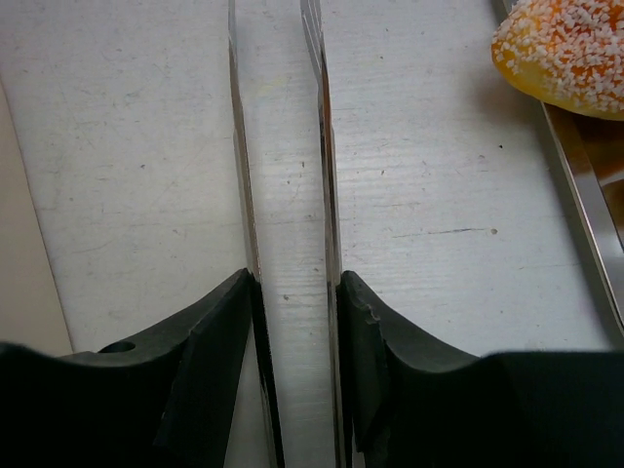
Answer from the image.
**Determine whether the point at x=252, y=109 is positioned at a distance of less than 10 cm from the camera. True or false?**
false

**The point at x=192, y=399 or the point at x=320, y=90, farther from camera?**
the point at x=320, y=90

**Now find how far the point at x=347, y=104 is from the point at x=339, y=200. No need to be exact.**
5 cm

**Please determine how far apart the point at x=320, y=90 and the point at x=192, y=399 are. No need to be exact.**
15 cm

**what is distance of the point at x=338, y=110 to the camera
No need to be exact.**
18 cm

**Straight-line distance, the point at x=252, y=109 to the point at x=338, y=110? No need to be exact.**
4 cm

